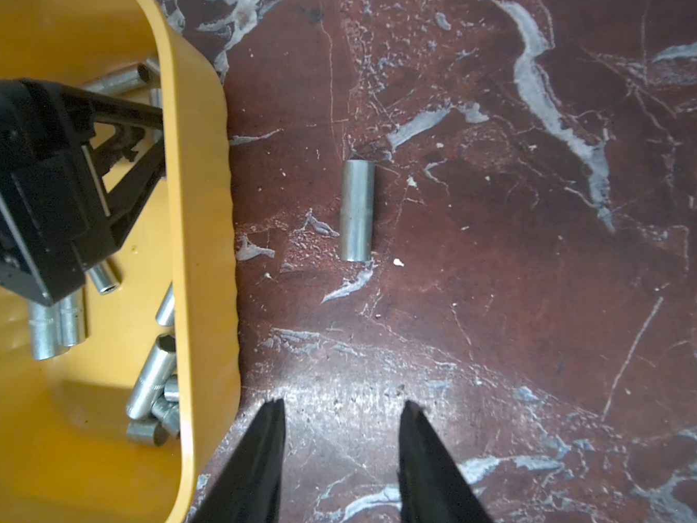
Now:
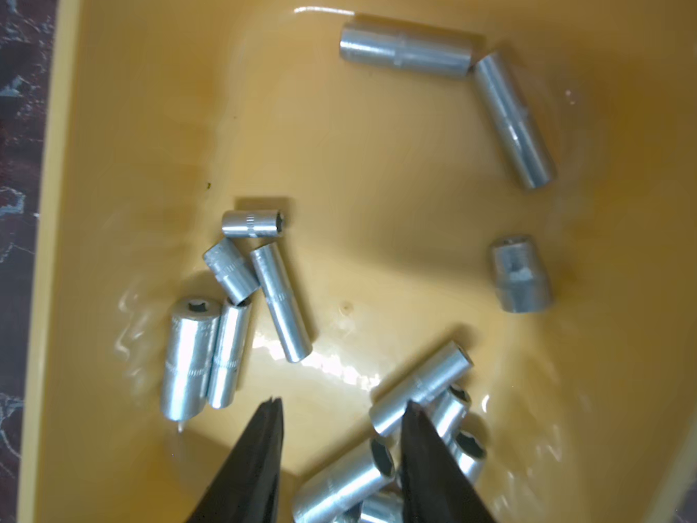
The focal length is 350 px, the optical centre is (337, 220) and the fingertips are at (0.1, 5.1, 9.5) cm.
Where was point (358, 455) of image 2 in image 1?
[153, 350]
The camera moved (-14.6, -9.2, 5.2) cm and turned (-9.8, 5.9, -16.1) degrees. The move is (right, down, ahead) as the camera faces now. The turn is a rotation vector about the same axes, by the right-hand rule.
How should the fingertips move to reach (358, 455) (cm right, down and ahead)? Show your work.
In image 1: (153, 350)
Lens distortion: small
With the camera's turn undone = (153, 350) rotated by (9.8, -5.9, 16.1) degrees = (90, 231)
Shift in x = 90 − 358 = -268 px
Pixels from centre = 90 − 337 = -247 px
Depth = (focal length × move right − pixels from centre × move ahead) ÷ shift = (350 × (-14.6) − (-247) × 5.2) ÷ (-268) = (-5110 − (-1284.4)) ÷ (-268) = -3825.6 ÷ (-268) = 14.3 cm
Right of the camera ≈ 0.9 cm
Down from the camera ≈ 9.0 cm
From the fingertips = (right, down, depth) − fingertips = (0.9, 9.0, 14.3) − (0.1, 5.1, 9.5) = (0.8, 3.9, 4.8) cm
Between the fingers? no
